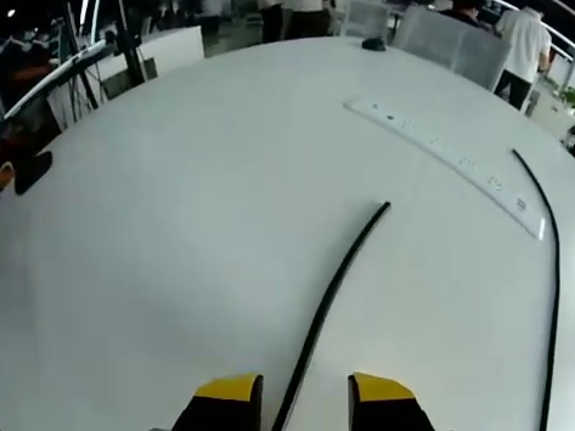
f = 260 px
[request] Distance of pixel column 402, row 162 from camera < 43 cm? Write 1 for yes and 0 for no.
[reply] 1
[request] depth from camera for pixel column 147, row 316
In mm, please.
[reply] 146 mm
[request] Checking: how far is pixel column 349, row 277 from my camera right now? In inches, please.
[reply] 6.5 in
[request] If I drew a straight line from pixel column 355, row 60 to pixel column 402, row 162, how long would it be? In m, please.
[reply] 0.422 m
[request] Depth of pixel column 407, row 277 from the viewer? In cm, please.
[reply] 16.2 cm
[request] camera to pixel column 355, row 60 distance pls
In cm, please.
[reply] 52.3 cm
